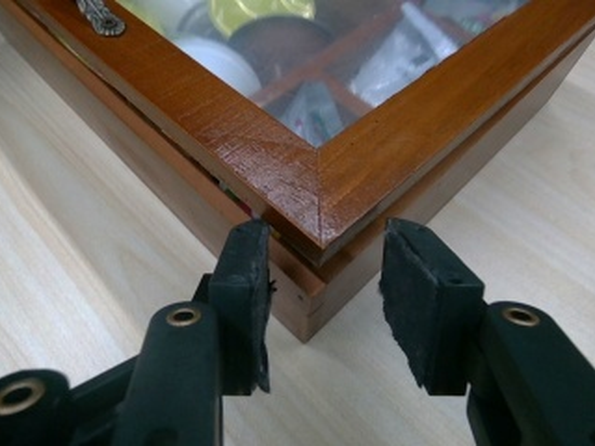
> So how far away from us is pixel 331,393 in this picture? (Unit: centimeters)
approx. 14.4 cm
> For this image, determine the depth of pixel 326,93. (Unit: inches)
approx. 5.9 in
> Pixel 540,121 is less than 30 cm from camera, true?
yes
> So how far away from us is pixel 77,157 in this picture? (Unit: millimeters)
approx. 197 mm
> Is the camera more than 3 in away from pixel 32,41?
yes
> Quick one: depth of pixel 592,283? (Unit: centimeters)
approx. 16.9 cm
